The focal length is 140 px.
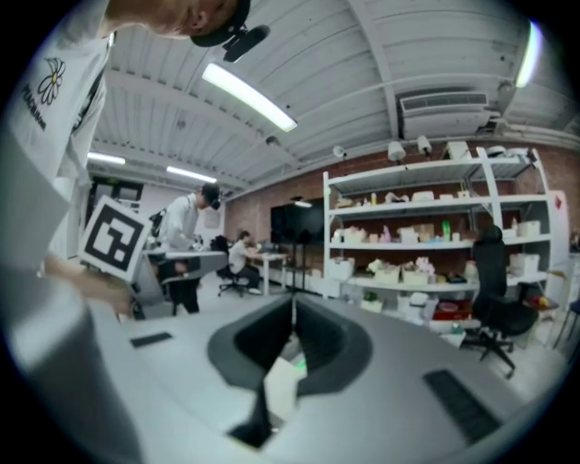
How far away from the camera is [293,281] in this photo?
237.0cm

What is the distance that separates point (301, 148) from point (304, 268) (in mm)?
2325

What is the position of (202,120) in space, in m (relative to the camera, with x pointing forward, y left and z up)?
(1.631, 1.490, 1.742)

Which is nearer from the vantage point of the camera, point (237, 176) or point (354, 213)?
point (354, 213)

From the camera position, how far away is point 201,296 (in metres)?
2.080

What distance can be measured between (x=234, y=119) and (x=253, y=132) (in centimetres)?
39.5

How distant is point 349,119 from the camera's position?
1.689m

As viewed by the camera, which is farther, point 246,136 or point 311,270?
point 311,270

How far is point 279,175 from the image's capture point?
3355 mm

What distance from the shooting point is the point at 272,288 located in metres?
2.781

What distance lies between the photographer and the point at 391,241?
4.558 feet

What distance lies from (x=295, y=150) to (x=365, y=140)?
55.36 inches

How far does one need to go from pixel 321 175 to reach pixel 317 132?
2.667 feet

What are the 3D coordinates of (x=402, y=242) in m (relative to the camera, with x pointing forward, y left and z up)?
(1.148, -1.095, -0.151)

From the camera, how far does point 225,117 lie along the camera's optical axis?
1556 millimetres

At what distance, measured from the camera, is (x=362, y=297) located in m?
1.516

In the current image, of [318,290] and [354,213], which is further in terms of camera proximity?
[318,290]
